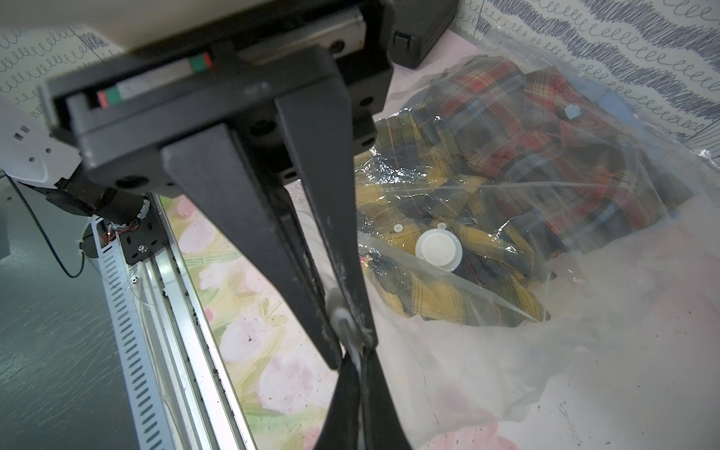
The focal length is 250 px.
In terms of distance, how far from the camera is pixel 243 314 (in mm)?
384

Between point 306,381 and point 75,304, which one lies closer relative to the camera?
point 306,381

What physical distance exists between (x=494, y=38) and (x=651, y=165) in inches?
14.32

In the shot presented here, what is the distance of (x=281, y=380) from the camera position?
345mm

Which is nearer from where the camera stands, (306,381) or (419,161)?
(306,381)

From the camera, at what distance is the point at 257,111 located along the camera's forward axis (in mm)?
69

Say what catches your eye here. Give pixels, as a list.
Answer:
- vacuum bag (487, 369)
- yellow plaid shirt (448, 304)

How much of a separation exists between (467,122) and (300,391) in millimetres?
440

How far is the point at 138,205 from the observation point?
0.46 meters

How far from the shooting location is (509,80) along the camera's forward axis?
16.33 inches

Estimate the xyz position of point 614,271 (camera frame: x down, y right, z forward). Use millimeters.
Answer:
(65, 353, 345)

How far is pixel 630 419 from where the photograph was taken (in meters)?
0.29

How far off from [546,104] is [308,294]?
19.03 inches

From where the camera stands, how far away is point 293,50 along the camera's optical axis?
72 mm

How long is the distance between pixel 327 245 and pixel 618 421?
42.8 cm

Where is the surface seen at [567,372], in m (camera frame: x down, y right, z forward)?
(0.175, 0.261, 0.310)

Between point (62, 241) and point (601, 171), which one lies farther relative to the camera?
point (62, 241)

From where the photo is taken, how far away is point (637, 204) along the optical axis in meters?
0.31
